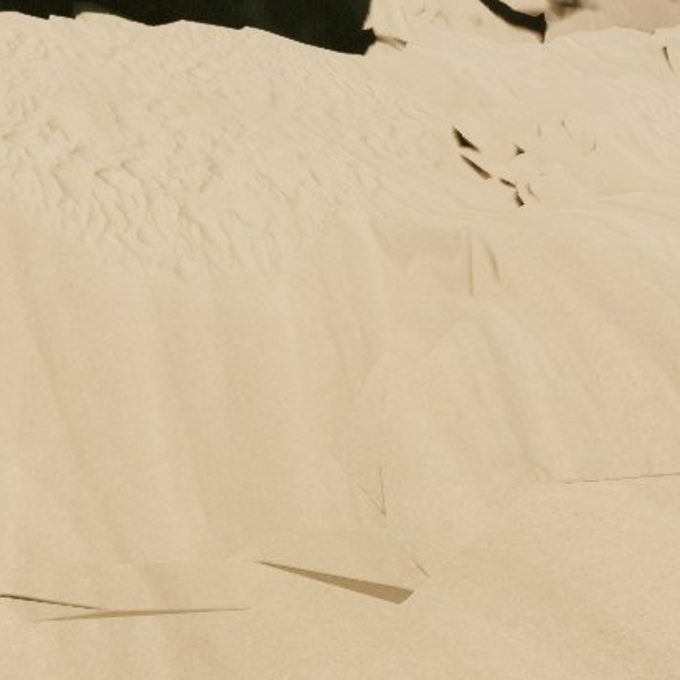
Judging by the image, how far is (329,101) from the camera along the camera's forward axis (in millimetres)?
11558

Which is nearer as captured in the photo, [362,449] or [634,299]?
[362,449]

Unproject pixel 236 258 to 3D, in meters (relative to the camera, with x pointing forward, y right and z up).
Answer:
(6.56, -1.31, 1.02)

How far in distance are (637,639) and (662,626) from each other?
0.13m

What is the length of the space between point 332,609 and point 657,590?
1872 mm

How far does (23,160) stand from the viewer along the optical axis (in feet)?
20.7

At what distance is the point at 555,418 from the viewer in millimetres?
4657

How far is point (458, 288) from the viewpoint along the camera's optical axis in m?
6.63

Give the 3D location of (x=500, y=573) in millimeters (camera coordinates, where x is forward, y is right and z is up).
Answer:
(3098, 918, -1349)

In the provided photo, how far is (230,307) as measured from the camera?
20.3ft

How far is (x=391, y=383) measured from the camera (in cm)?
443

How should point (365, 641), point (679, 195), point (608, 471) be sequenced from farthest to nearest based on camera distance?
point (679, 195) > point (608, 471) > point (365, 641)

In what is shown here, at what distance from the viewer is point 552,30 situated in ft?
82.0

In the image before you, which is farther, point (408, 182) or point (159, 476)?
point (408, 182)

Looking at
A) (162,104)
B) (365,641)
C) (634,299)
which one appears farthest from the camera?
(162,104)

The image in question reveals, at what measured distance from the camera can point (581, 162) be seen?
29.1 ft

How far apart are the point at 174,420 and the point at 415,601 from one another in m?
3.62

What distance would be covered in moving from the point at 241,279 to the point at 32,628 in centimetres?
407

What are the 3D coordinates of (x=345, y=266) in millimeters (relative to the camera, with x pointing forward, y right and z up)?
(7137, 56, 989)

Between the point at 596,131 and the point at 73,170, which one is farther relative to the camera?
the point at 596,131

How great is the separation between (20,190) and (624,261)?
6643 mm

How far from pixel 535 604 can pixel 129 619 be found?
8.72 feet

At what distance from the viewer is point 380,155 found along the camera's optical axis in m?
10.3
